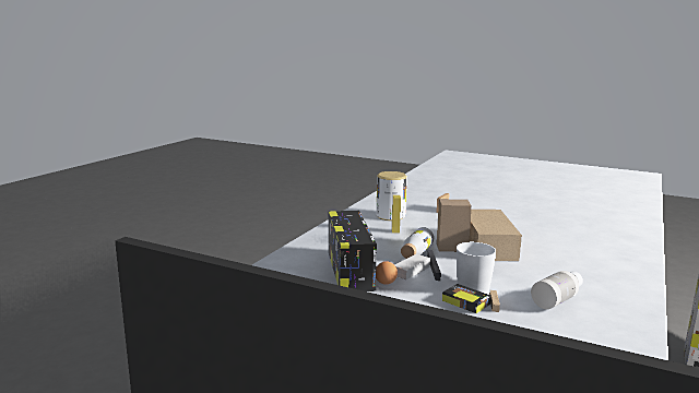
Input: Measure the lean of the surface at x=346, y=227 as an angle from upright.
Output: 90°.
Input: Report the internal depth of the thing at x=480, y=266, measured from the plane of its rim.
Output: 7.2 cm.
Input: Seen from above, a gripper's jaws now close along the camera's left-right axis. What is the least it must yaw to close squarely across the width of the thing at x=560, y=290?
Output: 49°.
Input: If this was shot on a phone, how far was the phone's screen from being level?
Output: 73°.
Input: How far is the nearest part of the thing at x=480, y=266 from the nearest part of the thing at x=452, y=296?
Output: 0.9 cm.
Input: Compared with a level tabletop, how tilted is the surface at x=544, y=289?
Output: 89°.
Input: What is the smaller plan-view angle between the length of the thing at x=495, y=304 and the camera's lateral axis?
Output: 82°.
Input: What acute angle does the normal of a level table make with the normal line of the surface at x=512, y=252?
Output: 90°.
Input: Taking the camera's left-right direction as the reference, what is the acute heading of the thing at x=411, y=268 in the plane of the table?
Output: 50°.
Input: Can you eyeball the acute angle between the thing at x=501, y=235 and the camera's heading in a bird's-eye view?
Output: 1°.
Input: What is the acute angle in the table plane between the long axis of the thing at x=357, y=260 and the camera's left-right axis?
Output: 82°.
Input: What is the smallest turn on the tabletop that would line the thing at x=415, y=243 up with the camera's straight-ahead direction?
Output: 26°.
